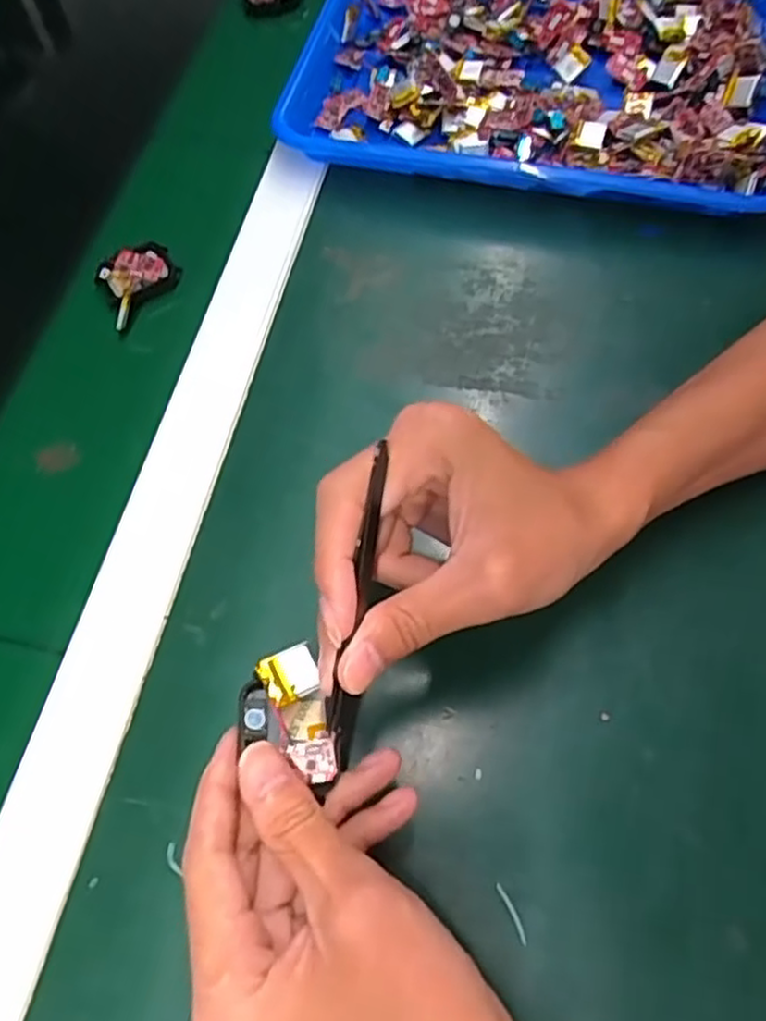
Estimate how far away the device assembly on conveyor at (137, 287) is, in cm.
45.2
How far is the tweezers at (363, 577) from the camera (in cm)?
25.8
